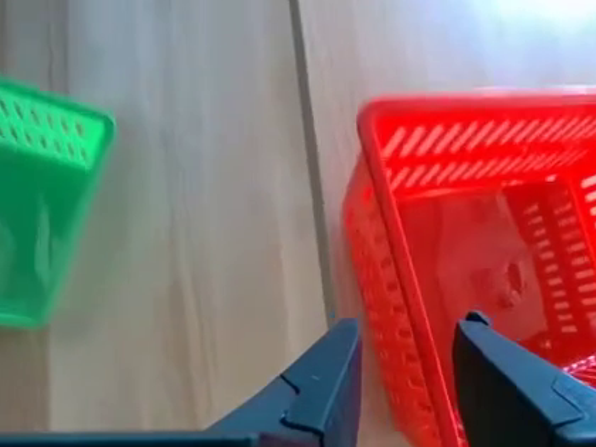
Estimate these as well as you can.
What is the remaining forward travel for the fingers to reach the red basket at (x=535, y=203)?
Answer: 0.116 m
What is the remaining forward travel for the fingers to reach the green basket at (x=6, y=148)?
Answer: 0.172 m
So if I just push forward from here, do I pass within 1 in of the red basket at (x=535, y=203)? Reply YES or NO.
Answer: NO
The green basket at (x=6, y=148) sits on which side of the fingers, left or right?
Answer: Left
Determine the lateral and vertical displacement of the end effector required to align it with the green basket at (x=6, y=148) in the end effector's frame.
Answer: Left by 0.219 m, then up by 0.021 m
